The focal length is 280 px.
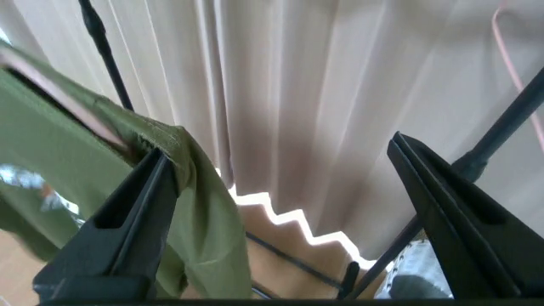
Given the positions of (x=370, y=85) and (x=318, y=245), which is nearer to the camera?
(x=370, y=85)

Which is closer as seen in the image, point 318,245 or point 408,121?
point 408,121

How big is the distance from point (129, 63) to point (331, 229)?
933 millimetres

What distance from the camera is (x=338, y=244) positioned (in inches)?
41.37

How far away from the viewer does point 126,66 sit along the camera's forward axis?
0.875m

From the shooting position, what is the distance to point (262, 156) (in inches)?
38.43

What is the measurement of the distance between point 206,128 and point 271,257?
20.68 inches

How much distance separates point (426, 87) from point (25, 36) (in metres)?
1.321

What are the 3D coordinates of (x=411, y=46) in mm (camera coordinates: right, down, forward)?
(269, -206, 518)

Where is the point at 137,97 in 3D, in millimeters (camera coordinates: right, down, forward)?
(-477, -206, 982)

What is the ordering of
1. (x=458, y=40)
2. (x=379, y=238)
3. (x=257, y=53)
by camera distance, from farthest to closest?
(x=379, y=238) → (x=257, y=53) → (x=458, y=40)

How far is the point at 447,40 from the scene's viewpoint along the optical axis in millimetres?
487

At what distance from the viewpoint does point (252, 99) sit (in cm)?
77.0

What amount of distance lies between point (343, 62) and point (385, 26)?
109 millimetres

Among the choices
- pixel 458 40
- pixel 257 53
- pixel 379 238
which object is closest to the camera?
pixel 458 40

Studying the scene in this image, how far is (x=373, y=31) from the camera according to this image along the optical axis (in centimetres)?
52.6

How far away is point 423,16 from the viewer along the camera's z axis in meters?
0.475

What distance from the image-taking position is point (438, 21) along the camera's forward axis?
0.472 meters

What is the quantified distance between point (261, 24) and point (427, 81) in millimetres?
373

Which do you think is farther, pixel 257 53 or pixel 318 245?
pixel 318 245

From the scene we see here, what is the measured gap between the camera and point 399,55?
539mm

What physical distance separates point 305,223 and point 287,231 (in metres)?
0.079

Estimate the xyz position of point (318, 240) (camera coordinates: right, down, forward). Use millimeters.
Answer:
(185, 330, 1059)
